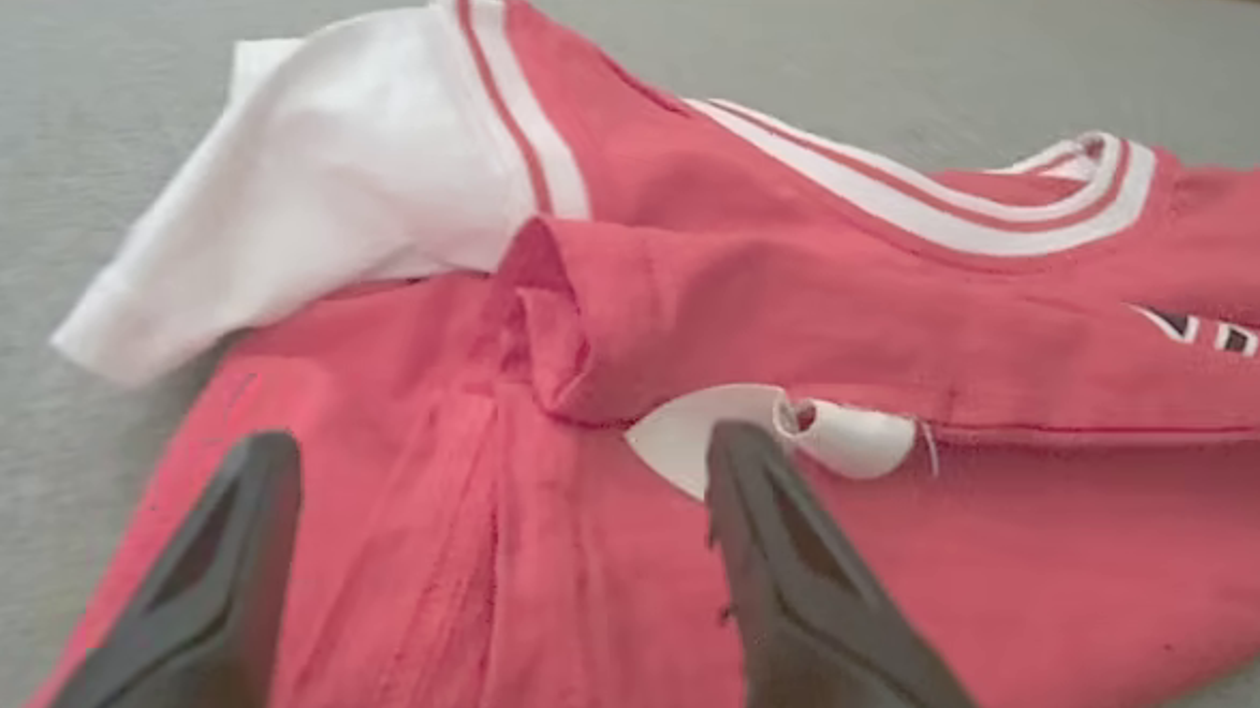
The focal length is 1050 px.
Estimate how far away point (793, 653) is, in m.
0.08
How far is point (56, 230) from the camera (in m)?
0.25
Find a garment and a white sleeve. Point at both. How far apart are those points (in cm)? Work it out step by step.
Garment: pixel (1179, 404), depth ≈ 21.3 cm
White sleeve: pixel (350, 185), depth ≈ 21.6 cm
Offset in the image plane ≈ 17.6 cm
Depth offset = 21.6 - 21.3 = 0.3 cm
Distance = sqrt(offset in the image plane^2 + depth offset^2) = sqrt(17.6^2 + 0.3^2) = 17.6 cm
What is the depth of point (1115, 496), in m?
0.22
